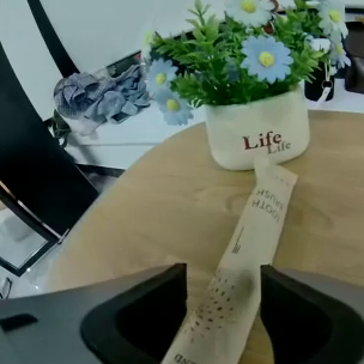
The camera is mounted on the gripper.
<question>Is the spot at (212,79) nearer than 8 centimetres to the camera or not?</question>
<answer>no</answer>
<question>How far is the packet at (232,296) from me, looking through this camera? Roughly is fine. Answer in a sentence.</question>
<answer>The depth is 10 centimetres.</answer>
<question>Depth reading at the spot at (86,267)? Roughly is fine. Tell me briefly.</question>
<answer>19 centimetres.</answer>
